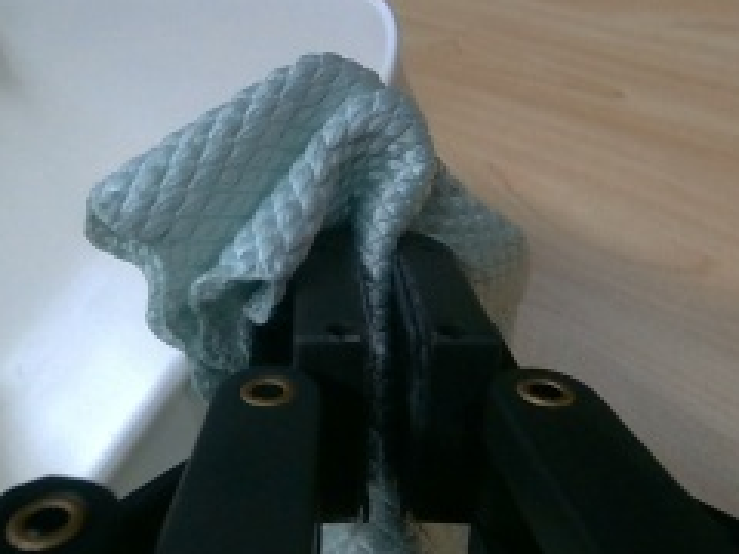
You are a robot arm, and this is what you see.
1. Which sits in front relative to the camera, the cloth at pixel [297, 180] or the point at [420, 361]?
point at [420, 361]
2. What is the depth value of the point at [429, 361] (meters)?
0.077
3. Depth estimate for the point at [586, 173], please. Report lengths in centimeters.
27.6
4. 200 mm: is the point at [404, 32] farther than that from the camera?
Yes
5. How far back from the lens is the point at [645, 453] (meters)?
0.064
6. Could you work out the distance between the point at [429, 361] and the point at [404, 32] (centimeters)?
33.8
